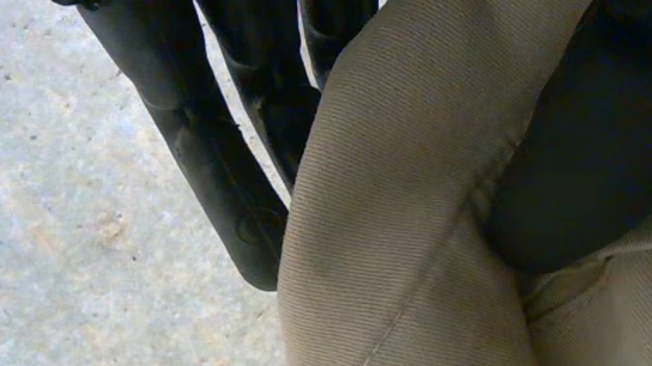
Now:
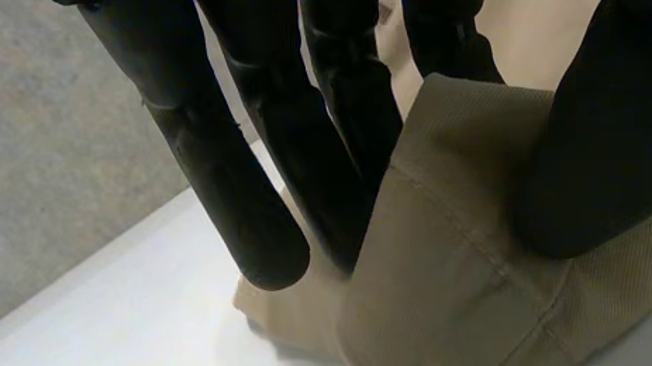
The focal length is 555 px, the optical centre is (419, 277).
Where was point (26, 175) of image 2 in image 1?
out of view
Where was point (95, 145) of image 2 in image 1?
out of view
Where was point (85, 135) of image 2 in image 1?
out of view
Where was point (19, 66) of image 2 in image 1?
out of view
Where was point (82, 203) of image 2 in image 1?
out of view
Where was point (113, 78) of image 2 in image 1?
out of view
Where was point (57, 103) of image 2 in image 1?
out of view
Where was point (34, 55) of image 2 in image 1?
out of view
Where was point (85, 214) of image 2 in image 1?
out of view
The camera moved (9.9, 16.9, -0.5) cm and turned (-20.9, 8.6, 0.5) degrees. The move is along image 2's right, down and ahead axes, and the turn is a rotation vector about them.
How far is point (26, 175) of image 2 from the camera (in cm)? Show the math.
In image 1: out of view, so can't triangulate
Depth by eye ≈ 57.1 cm
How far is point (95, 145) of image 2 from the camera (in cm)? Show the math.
In image 1: out of view, so can't triangulate
Depth by eye ≈ 58.7 cm
